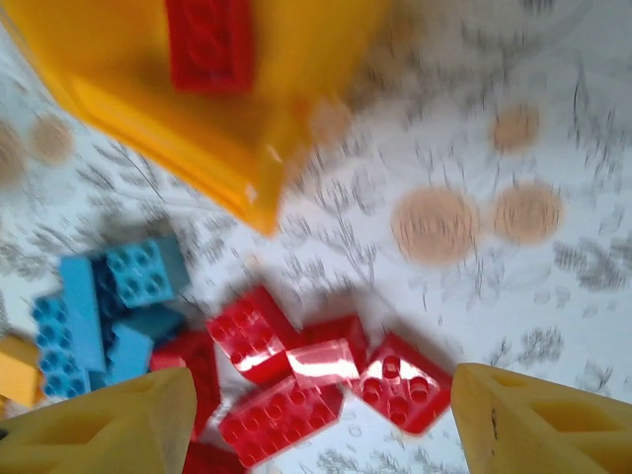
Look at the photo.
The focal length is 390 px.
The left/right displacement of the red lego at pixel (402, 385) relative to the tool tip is 39 millimetres to the right.
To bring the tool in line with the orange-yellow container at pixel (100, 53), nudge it left.
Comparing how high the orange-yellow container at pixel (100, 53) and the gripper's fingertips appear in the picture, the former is higher.
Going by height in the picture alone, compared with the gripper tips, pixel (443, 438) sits lower.
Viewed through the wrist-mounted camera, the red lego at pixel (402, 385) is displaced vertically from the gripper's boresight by 69 millimetres down.
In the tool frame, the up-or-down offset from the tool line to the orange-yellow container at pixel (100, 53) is 74 millimetres up.
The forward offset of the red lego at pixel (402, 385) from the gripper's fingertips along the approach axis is 65 millimetres.
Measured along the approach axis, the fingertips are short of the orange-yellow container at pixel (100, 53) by 114 millimetres.
